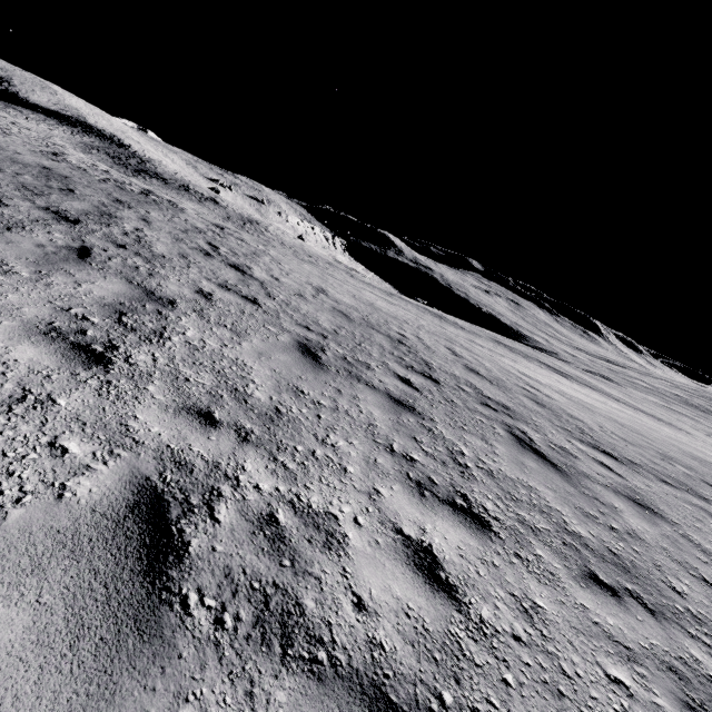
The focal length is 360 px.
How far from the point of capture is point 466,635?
7.57 ft

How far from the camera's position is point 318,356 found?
238 inches

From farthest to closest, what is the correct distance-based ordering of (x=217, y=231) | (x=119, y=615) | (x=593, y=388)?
(x=593, y=388)
(x=217, y=231)
(x=119, y=615)

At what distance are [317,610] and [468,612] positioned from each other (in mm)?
1140

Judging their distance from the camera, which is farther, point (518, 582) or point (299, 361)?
point (299, 361)

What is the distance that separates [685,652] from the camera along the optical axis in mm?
3006

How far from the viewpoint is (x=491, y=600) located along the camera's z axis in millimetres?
2676

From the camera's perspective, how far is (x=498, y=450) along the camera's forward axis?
5.47 metres

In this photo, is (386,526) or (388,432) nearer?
(386,526)

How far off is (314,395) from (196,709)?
3.33 m

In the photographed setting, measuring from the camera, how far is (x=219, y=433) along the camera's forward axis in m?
3.22

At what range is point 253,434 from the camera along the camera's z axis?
11.2ft

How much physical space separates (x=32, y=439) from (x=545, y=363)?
54883mm

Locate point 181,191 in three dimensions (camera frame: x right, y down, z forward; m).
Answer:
(-29.71, -28.00, 60.75)

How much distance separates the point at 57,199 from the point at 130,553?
10.1 metres

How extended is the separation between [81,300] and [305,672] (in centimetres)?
476

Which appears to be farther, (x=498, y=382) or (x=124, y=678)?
(x=498, y=382)

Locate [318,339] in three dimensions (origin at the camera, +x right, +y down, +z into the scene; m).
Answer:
(-0.72, -0.31, 6.89)

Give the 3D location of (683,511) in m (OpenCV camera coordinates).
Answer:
(5.71, 2.70, 6.20)

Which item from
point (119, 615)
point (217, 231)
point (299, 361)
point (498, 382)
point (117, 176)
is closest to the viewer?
point (119, 615)

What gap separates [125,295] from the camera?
514cm

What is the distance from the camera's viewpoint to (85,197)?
989cm

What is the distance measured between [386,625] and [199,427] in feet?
6.99
